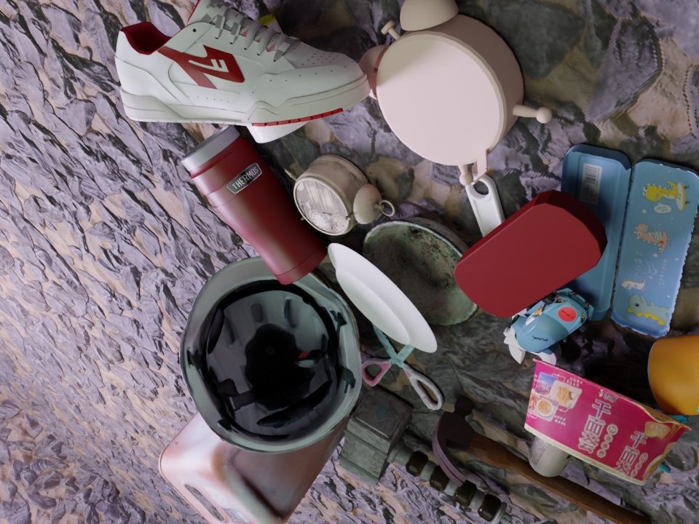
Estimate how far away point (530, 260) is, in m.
0.65
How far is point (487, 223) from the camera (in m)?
0.75
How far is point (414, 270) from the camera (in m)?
0.77
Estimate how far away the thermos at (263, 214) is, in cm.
85.3
